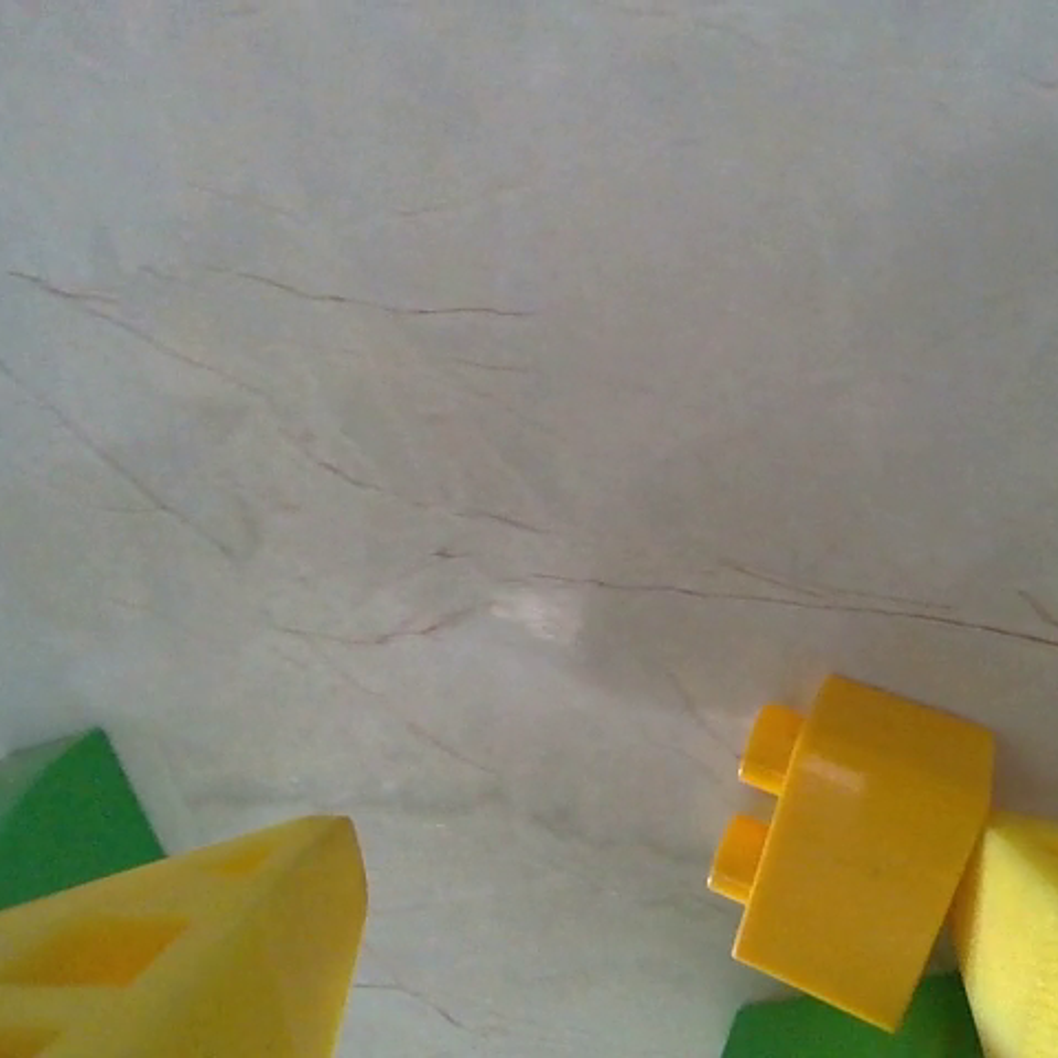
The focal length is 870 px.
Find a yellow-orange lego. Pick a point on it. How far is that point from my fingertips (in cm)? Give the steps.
Where the fingertips would meet: pixel (651, 858), depth ≈ 9.3 cm
Yellow-orange lego: pixel (858, 871), depth ≈ 9.1 cm
Forward = object depth − fingertip depth = 9.1 − 9.3 = -0.2 cm
Right of the fingertips ≈ 2.2 cm
Down from the fingertips ≈ 0.1 cm
Distance = √(forward² + right² + down²) = √((-0.2)² + 2.2² + 0.1²) = 2.2 cm
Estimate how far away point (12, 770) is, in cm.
15.4
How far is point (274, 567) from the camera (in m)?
0.128
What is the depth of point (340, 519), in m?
0.121
